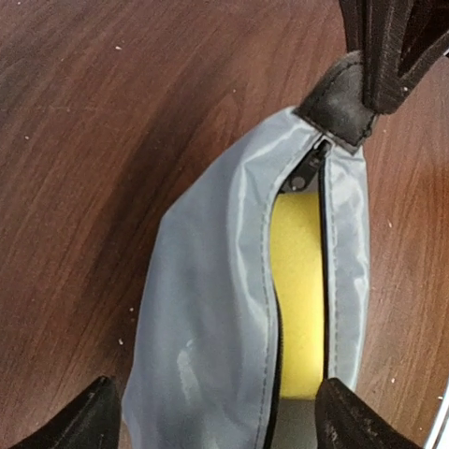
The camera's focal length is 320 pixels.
Question: Swiping on a touchscreen showing this image from the yellow sponge straight over to the grey pouch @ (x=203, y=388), would the swipe go right or left?
Answer: left

Question: Switching this landscape shot to portrait by rotating it 90 degrees to the right, is the grey pouch below or above the yellow sponge?
Answer: above

Question: If pixel rows were numbered from the bottom of the photo upward, which of the yellow sponge or the grey pouch would sit on a higher-numbered row?
Answer: the yellow sponge

